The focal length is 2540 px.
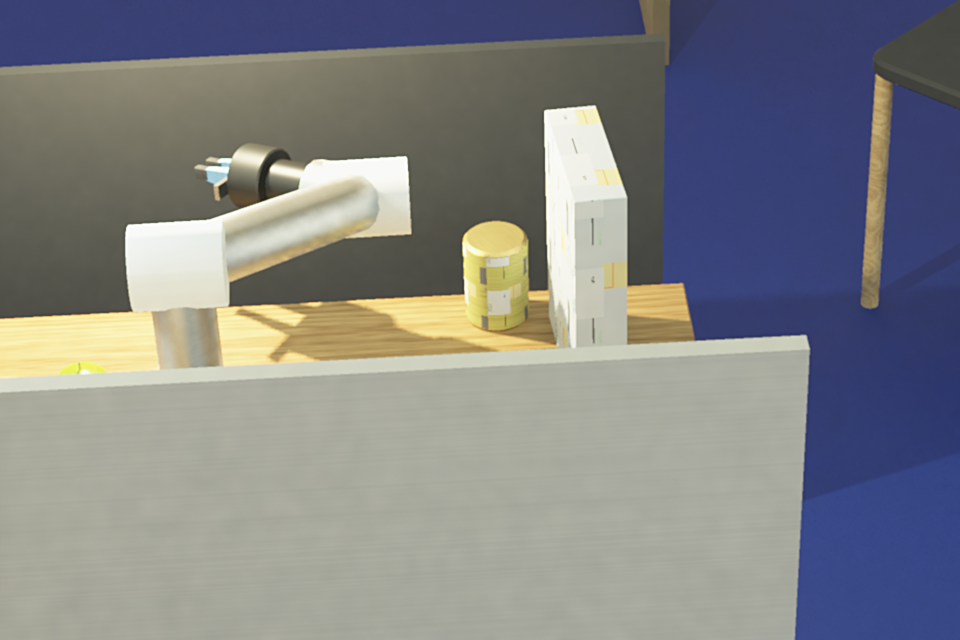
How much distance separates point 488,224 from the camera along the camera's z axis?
2953 millimetres

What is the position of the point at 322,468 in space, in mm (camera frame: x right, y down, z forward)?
(-134, 127, 2166)

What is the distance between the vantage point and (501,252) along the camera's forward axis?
2905 mm

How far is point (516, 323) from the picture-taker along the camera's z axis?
2965 mm

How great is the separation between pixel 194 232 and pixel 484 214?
90.2cm

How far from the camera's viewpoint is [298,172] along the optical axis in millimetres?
2863

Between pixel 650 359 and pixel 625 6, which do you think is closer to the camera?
pixel 650 359

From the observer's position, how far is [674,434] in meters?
2.162

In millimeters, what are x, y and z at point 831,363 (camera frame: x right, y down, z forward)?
(559, 69, 4036)

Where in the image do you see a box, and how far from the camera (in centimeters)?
[585, 232], 269.2 centimeters

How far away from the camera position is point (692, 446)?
2170 millimetres

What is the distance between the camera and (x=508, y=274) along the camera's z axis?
292.0cm

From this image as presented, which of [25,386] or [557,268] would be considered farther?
[557,268]

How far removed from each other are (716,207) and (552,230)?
5.216 ft

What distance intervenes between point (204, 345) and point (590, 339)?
45.5 centimetres

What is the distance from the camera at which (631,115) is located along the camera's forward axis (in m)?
3.270

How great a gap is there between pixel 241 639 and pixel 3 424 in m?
0.310
